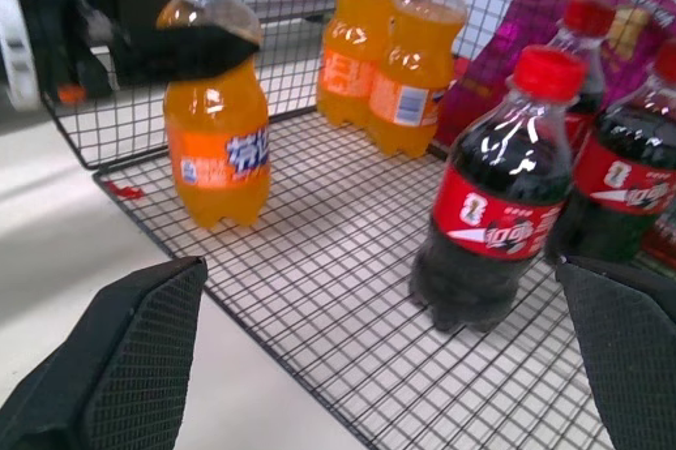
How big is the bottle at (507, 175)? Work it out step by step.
Physical size ≈ 15.0 cm
Edges: (458, 327), (549, 48)
Size in the image = √((549 − 458)² + (327 − 48)²) = 293 px
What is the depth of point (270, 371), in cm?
25.9
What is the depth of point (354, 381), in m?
0.264
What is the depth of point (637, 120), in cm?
28.6
